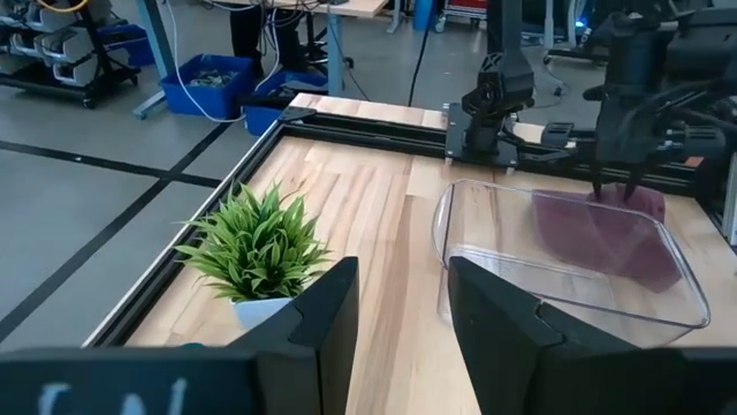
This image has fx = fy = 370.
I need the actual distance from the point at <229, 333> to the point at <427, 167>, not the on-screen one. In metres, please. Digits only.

0.42

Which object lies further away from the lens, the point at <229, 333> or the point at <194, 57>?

point at <194, 57>

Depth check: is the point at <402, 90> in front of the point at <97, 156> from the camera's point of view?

no

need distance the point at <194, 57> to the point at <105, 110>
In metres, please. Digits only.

0.73

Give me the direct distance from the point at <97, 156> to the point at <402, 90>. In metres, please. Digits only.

2.16

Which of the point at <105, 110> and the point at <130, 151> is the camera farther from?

point at <105, 110>

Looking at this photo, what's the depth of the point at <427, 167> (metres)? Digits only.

0.66

